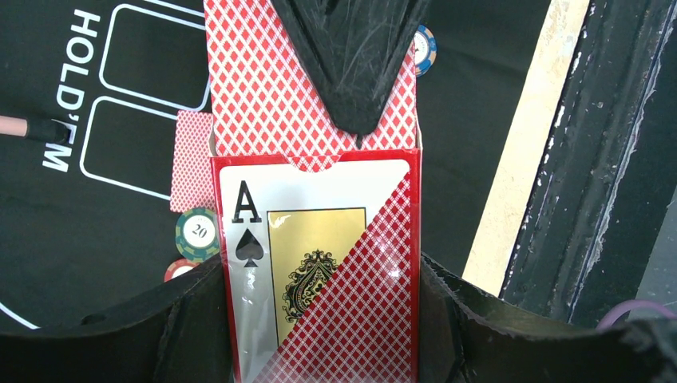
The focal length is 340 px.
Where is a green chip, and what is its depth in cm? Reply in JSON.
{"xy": [195, 225], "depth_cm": 27.8}
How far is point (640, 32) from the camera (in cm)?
27.9
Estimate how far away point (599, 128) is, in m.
0.286
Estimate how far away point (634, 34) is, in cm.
27.9
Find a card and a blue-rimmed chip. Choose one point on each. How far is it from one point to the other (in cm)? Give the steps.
Card: pixel (297, 215), depth ≈ 10.5 cm
Blue-rimmed chip: pixel (424, 39), depth ≈ 27.5 cm
Offset in the image plane ≈ 15.3 cm
Depth offset = 27.5 - 10.5 = 17.0 cm
Distance = √(offset in the image plane² + depth offset²) = √(15.3² + 17.0²) = 22.9 cm
